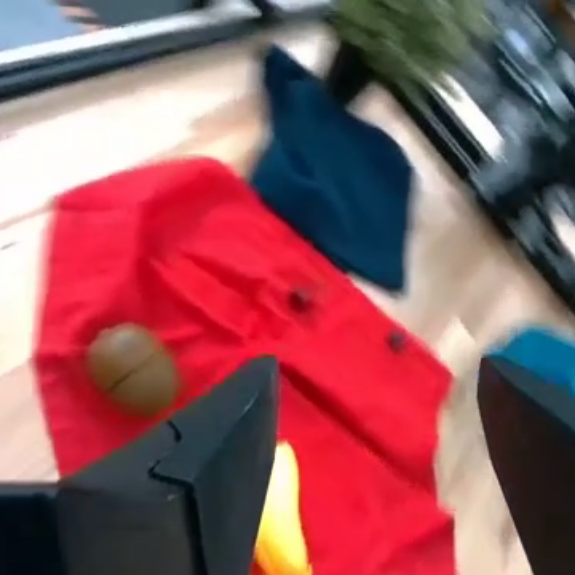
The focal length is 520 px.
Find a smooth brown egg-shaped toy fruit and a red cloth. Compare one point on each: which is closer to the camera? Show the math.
Smooth brown egg-shaped toy fruit: pixel (131, 364), depth: about 33.6 cm
Red cloth: pixel (176, 257), depth: about 43.4 cm
Compare the depths: 33.6 < 43.4
Answer: smooth brown egg-shaped toy fruit
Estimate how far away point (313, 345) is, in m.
0.466
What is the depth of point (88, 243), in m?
0.382
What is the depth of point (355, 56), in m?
0.568
